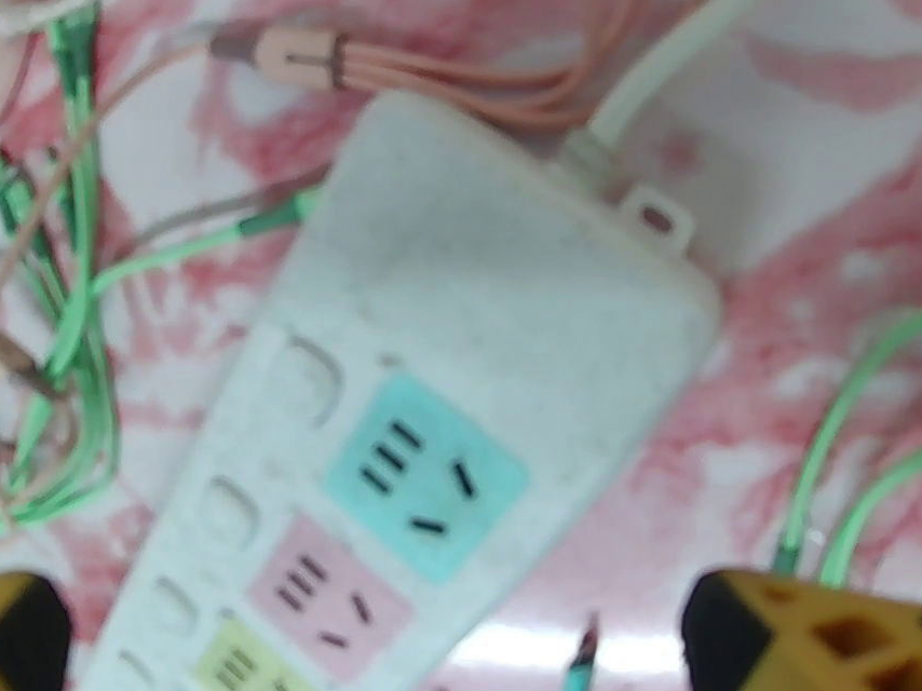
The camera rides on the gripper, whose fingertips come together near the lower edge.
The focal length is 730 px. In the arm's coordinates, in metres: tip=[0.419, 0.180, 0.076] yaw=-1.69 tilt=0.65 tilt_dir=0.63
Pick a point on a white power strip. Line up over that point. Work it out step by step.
White power strip: pixel (469, 338)
Where the gripper would land: (498, 535)
Gap right in the image ≈ -0.006 m
Gap up in the image ≈ 0.038 m
Image right, in the arm's axes = (cos(yaw), sin(yaw)) = (cos(-1.69), sin(-1.69)) = (-0.119, -0.993)
Image up, in the arm's axes = (-sin(yaw), cos(yaw)) = (0.993, -0.119)
Move = gap right × image right + gap up × image up = -0.006 × (-0.119, -0.993) + 0.038 × (0.993, -0.119) = (0.038, 0.001) m
Target = tip + move = (0.419, 0.180) + (0.038, 0.001) = (0.457, 0.181) m
Length of the move = √(0.038² + 0.001²) = 0.038 m
Already lined up (within 0.02 m)? 0.038 ≥ 0.02, so no
